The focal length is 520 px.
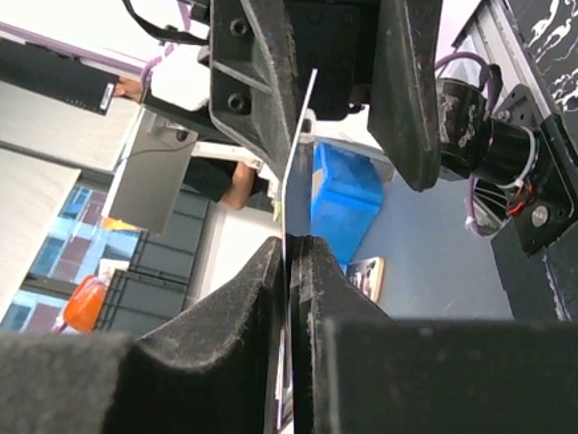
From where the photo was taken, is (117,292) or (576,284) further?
(117,292)

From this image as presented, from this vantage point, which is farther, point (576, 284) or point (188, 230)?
point (188, 230)

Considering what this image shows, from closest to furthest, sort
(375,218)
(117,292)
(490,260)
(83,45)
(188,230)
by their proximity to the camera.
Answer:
(490,260), (83,45), (375,218), (117,292), (188,230)

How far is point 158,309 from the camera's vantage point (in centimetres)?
237.3

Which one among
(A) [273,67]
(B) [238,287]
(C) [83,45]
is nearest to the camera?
(B) [238,287]

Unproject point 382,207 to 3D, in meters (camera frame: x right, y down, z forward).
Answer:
(0.157, -0.016, 0.874)

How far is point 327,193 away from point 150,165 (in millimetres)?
365

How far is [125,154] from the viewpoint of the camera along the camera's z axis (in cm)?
97.2

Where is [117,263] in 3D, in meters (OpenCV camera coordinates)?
(-0.789, 0.211, 2.476)

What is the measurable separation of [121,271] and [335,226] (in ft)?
5.738

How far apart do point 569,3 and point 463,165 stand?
228 mm

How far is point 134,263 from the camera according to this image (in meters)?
2.482

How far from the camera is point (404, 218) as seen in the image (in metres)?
0.778

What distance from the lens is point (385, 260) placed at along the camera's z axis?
0.803 metres

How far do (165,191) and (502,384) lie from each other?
1067mm

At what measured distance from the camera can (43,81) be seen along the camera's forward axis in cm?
93.8

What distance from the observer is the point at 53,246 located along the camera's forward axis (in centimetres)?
287.1

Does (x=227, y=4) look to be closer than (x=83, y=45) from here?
Yes

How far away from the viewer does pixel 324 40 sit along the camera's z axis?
0.683 ft

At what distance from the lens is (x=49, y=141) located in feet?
10.463

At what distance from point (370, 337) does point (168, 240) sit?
2.660 meters

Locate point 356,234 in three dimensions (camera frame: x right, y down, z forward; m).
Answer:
(0.120, 0.029, 0.918)

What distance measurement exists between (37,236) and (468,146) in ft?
9.275
